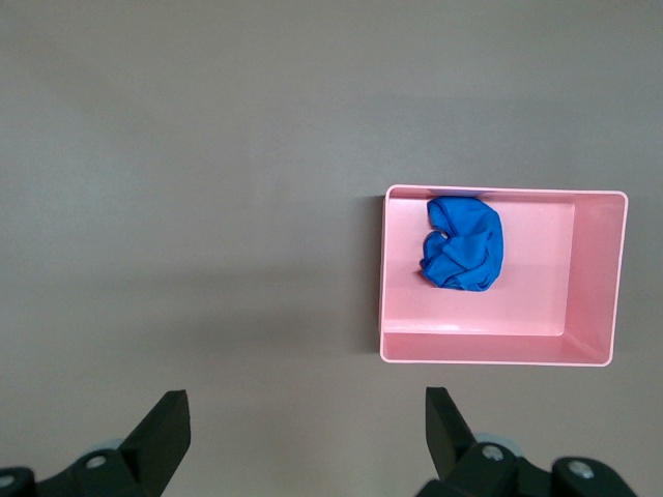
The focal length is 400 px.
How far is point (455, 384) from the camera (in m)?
0.67
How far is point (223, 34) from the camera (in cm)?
60.4
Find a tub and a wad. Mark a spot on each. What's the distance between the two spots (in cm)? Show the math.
Tub: pixel (607, 281), depth ≈ 56.5 cm
Wad: pixel (463, 243), depth ≈ 60.3 cm
Gap in the image plane ≈ 20.1 cm
Depth gap = 60.3 - 56.5 = 3.8 cm
Total distance = √(gap in the image plane² + depth gap²) = √(20.1² + 3.8²) = 20.5 cm
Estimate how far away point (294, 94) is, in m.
0.61
